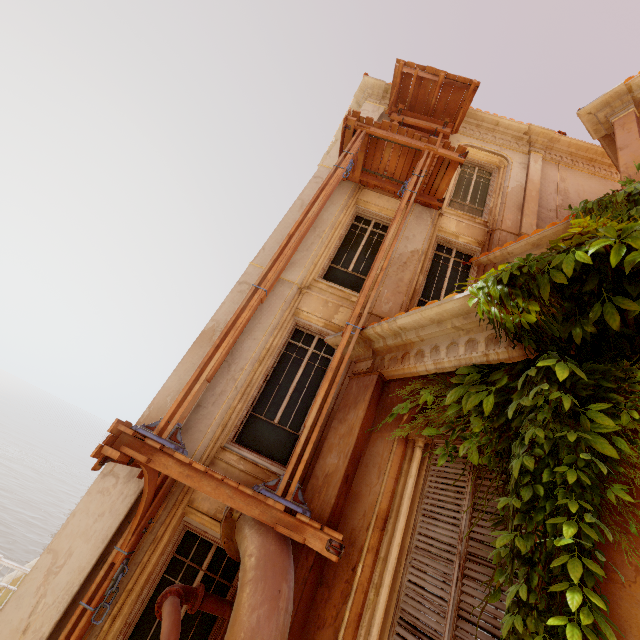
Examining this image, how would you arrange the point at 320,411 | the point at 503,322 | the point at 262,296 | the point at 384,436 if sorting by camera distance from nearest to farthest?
the point at 503,322
the point at 384,436
the point at 262,296
the point at 320,411

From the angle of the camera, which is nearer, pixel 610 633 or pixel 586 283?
pixel 610 633

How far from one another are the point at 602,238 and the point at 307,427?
3301mm

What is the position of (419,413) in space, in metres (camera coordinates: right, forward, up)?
(1.19, 3.83, -1.12)

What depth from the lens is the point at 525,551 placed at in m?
2.12

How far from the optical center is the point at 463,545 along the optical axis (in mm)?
2814

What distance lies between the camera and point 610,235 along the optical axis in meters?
2.33

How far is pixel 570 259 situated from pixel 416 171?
491 centimetres

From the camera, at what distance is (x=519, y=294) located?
2.85 meters

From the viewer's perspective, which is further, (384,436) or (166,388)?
(166,388)

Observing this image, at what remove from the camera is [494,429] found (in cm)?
293

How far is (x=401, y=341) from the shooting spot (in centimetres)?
440

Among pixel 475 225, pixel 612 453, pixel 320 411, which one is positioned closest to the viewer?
pixel 612 453

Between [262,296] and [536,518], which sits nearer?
[536,518]

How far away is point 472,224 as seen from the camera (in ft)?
27.5

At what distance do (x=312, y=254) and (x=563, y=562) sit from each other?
6.29m

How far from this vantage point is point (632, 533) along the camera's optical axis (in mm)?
1896

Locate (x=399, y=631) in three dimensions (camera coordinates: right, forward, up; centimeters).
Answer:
(70, 282, -274)

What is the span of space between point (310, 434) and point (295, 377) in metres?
1.18

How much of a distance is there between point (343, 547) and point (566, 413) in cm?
236

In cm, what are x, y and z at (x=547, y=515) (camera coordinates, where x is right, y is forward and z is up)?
(150, 212, -129)

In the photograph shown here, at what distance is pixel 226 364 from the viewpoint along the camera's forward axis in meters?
5.77

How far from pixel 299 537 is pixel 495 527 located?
1809 millimetres
